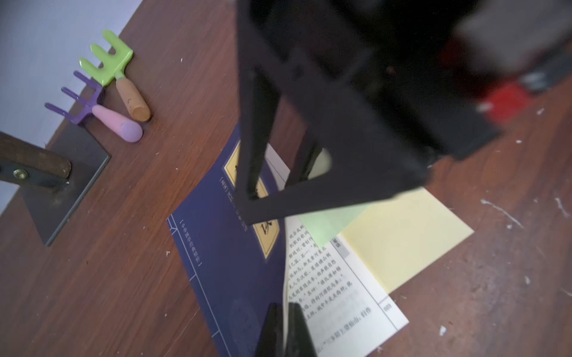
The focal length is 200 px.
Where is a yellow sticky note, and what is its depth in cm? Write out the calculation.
Pixel: (406, 229)
Edge pixels: (363, 262), (442, 203)
Span in pixels = √((442 - 363)² + (262 - 203)²) = 99 px
True span ≈ 6.8 cm
Depth = focal length · true span / span in pixels = 200 · 6.8 / 99 = 13.7 cm
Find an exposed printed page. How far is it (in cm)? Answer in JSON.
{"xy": [354, 316], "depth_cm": 14.1}
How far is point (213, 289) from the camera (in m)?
0.178
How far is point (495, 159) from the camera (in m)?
0.141
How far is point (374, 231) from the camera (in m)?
0.151
